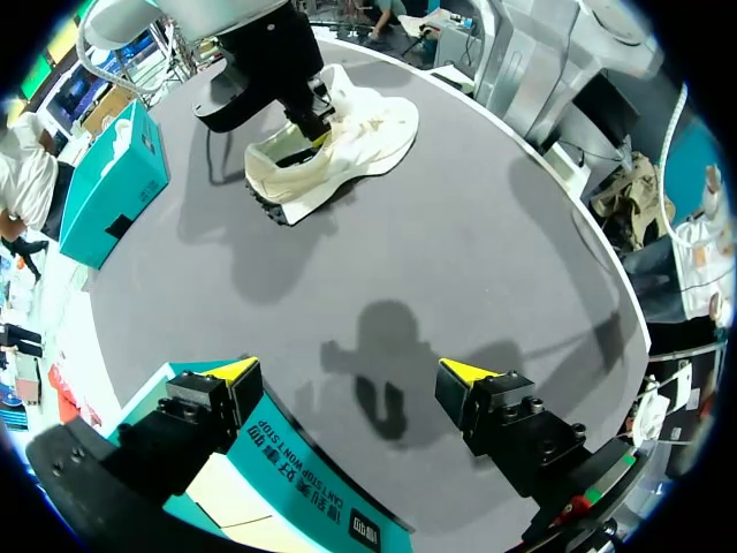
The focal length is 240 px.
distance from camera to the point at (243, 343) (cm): 28.6
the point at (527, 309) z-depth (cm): 28.5
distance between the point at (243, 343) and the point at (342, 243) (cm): 18.8
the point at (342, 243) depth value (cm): 31.7
